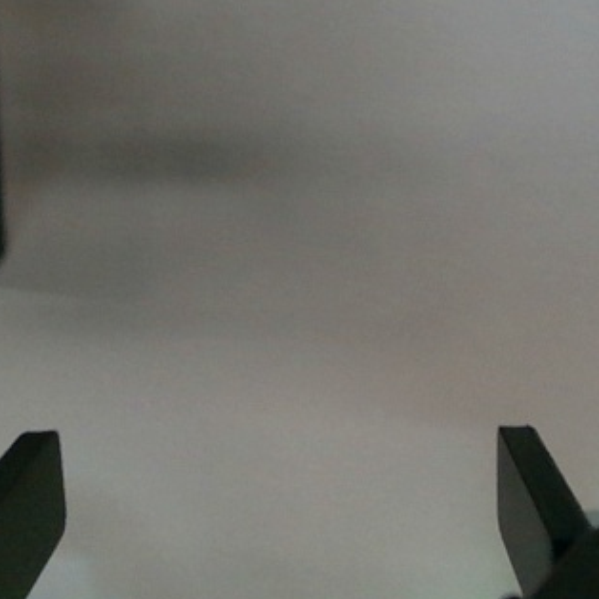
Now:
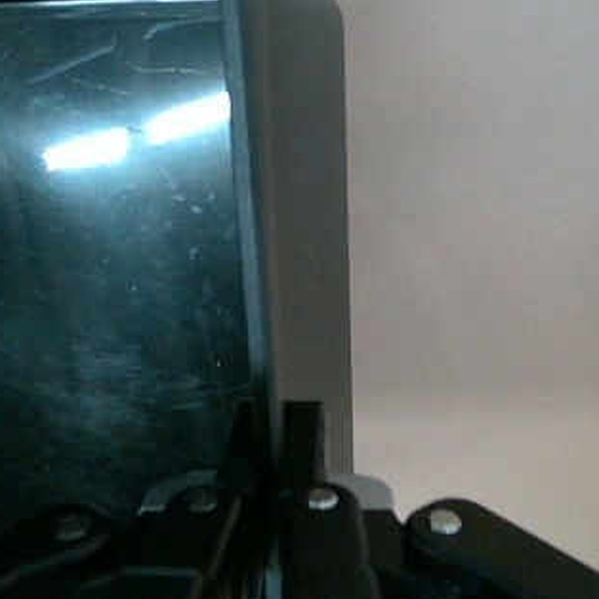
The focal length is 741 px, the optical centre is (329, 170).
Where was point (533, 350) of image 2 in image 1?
[407, 192]
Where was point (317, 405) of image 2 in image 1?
on the gripper
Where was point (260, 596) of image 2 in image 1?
on the gripper
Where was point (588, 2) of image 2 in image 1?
out of view
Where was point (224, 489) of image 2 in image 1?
on the gripper
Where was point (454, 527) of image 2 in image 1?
on the gripper
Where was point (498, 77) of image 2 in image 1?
out of view
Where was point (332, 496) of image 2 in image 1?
on the gripper
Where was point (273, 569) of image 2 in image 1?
on the gripper
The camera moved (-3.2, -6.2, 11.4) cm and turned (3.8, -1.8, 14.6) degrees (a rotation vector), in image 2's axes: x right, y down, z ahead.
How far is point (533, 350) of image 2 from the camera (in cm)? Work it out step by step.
Same point in image 1: (407, 192)
Lens distortion: small
Without the rotation = (407, 192) rotated by (-3.8, 1.8, -14.6) degrees = (440, 217)
Shift in y = 217 - 350 = -133 px
Pixels from centre = 217 - 170 = 47 px
Depth = (focal length · move down - pixels from centre · move ahead) / shift = (741 · (-6.2) - 47 · 11.4) / (-133) = (-4594.2 - 535.8) / (-133) = -5130 / (-133) = 38.6 cm
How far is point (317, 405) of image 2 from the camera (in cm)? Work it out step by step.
Same point in image 1: it moves with the camera, so can't triangulate
Estimated depth ≈ 15.6 cm
